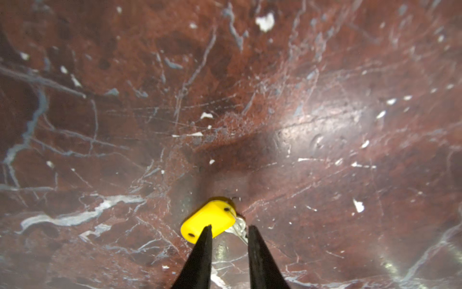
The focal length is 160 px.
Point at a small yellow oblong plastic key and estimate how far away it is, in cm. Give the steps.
Position in the image: (217, 214)
Opposite edges: (199, 209), (217, 235)
Apparent size = √((217 - 199)² + (235 - 209)²) = 32 px
Physical size ≈ 2.3 cm
Distance from the camera = focal length · physical size / apparent size = 160 · 2.3 / 32 = 11.5 cm
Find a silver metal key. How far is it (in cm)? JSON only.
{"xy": [238, 229], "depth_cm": 11.9}
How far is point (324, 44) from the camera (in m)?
0.063
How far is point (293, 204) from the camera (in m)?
0.105
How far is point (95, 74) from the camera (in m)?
0.072
